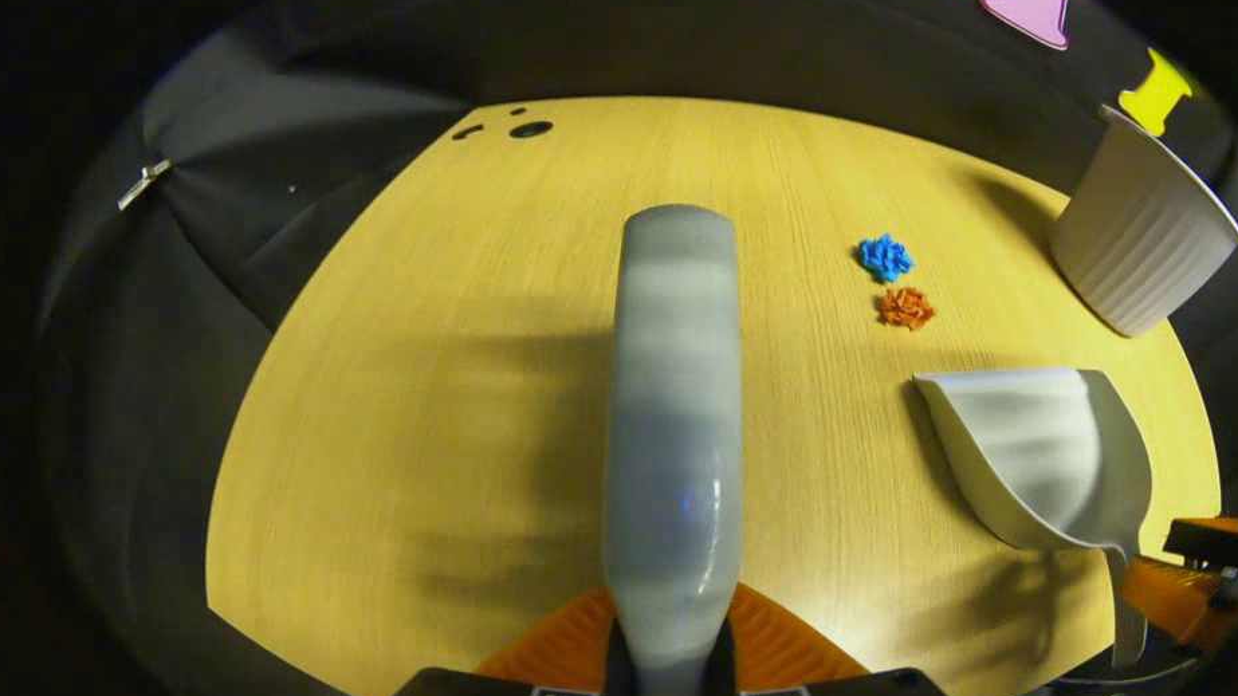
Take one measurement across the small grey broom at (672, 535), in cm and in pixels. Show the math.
Real span ≈ 3.6 cm
Endpoints: (602, 534), (742, 536)
Span in pixels = √((742 - 602)² + (536 - 534)²) = 140 px
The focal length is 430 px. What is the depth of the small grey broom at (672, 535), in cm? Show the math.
Distance = focal length · real span / span in pixels = 430 · 3.6 / 140 = 11.1 cm
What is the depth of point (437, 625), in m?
0.165
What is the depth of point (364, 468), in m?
0.206
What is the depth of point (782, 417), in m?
0.233
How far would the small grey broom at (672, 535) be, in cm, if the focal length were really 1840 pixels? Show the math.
Distance = focal length · real span / span in pixels = 1840 · 3.6 / 140 = 47.3 cm
